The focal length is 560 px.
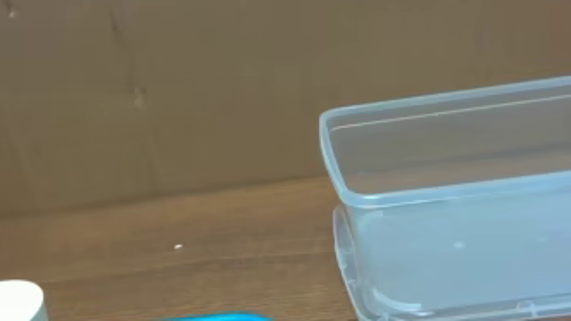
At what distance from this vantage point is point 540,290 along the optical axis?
0.372 meters

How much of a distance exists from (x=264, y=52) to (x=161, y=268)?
0.793 ft

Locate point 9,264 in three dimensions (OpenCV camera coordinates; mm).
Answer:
(-276, 104, 542)

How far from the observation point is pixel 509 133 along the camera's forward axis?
498 millimetres

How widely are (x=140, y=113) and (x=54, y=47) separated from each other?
10.8cm

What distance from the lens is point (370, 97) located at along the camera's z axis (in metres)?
0.605

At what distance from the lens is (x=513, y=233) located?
34.9 cm

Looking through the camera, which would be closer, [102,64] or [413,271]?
[413,271]

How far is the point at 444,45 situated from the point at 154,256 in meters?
0.358

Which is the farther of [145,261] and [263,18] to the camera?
[263,18]

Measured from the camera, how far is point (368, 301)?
380mm

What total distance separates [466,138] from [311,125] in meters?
0.177

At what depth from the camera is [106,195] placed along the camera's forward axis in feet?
2.115

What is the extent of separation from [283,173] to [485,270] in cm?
31.1

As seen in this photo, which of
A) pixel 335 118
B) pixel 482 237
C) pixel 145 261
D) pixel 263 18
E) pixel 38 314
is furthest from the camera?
pixel 263 18

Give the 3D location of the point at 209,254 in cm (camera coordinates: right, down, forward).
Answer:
(-7.0, 8.7, 50.8)

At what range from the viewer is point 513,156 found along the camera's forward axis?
1.660ft

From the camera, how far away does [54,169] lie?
631mm

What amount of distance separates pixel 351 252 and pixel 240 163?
0.676 feet

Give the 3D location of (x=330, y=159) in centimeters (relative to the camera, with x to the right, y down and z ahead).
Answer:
(3.1, 0.0, 39.6)

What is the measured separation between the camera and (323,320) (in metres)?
0.399

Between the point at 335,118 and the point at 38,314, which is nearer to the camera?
the point at 38,314

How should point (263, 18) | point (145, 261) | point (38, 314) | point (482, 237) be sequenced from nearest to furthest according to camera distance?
point (38, 314) → point (482, 237) → point (145, 261) → point (263, 18)
